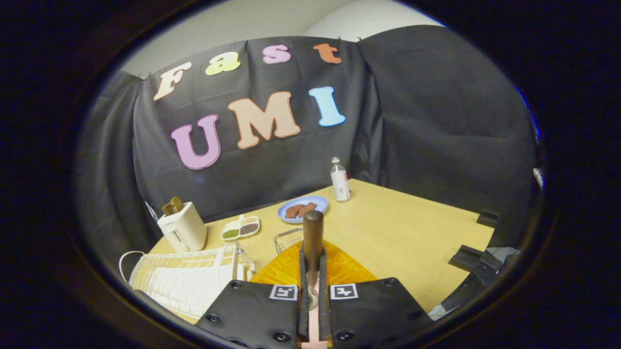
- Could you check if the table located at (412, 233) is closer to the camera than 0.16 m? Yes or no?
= no
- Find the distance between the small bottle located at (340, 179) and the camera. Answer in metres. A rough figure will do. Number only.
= 0.61
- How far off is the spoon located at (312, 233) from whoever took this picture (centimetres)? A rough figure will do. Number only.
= 10
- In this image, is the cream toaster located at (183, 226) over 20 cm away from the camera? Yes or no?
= yes
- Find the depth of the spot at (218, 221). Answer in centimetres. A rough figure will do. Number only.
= 65
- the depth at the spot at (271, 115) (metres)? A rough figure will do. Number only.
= 0.79
